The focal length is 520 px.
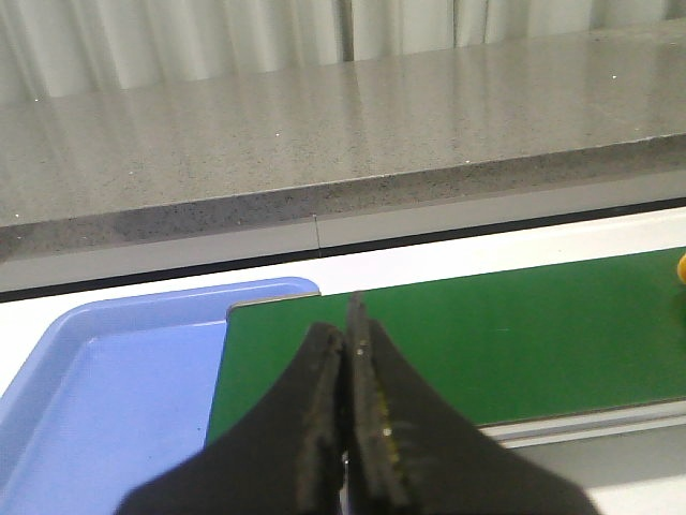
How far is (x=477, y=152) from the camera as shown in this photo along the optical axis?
2.009ft

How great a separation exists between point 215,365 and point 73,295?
24.0 cm

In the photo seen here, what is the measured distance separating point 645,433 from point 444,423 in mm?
343

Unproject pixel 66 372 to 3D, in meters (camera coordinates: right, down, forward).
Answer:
(-0.253, 0.127, 0.484)

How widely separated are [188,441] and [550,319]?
28.6 cm

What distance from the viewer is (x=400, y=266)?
1.941ft

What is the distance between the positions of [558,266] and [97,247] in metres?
0.480

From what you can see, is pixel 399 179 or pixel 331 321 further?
pixel 399 179

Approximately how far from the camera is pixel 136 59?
1050mm

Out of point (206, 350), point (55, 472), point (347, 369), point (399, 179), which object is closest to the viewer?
point (347, 369)

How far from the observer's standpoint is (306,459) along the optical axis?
0.220 ft

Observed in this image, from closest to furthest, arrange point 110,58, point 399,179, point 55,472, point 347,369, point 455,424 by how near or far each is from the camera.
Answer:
point 455,424 → point 347,369 → point 55,472 → point 399,179 → point 110,58

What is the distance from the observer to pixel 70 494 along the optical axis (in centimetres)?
37.6

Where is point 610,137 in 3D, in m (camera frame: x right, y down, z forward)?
(0.304, -0.109, 0.605)

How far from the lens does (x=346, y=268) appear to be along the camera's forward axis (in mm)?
603

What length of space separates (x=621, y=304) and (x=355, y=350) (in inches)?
13.77

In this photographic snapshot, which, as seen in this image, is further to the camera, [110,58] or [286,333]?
[110,58]

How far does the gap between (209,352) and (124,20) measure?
79.1 centimetres

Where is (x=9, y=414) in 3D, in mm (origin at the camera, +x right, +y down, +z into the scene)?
(-261, 141, 412)

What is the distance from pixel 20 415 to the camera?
0.422 m

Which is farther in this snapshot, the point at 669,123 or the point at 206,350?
the point at 669,123

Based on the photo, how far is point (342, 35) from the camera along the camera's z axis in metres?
1.059

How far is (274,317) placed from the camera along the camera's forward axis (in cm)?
42.0
